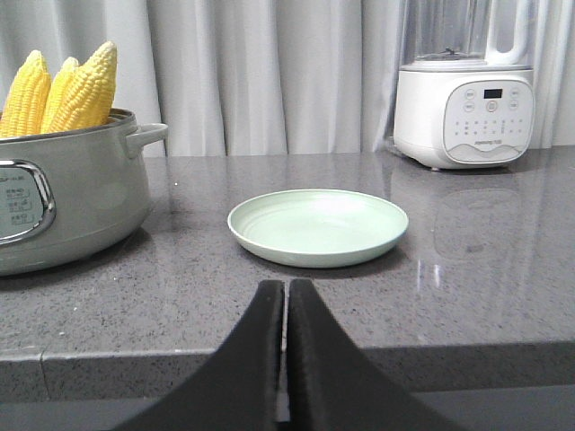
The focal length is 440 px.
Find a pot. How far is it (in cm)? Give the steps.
Pixel: (75, 192)
Edge pixels: (65, 132), (97, 250)
Size in the image = √((97 - 65)² + (250 - 132)²) = 122 px
Actual size ≈ 11.9 cm
Depth = focal length · actual size / size in the image = 440 · 11.9 / 122 = 42.9 cm
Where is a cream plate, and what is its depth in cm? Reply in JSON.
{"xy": [312, 228], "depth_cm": 51.2}
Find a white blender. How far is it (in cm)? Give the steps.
Pixel: (465, 102)
Edge pixels: (398, 82), (531, 85)
Size in the image = √((531 - 398)² + (85 - 82)²) = 133 px
Actual size ≈ 21.2 cm
Depth = focal length · actual size / size in the image = 440 · 21.2 / 133 = 70.1 cm
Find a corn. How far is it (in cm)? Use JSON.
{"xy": [24, 105], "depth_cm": 52.3}
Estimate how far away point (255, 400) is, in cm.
6.5
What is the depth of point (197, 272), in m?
0.432
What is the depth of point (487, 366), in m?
0.332
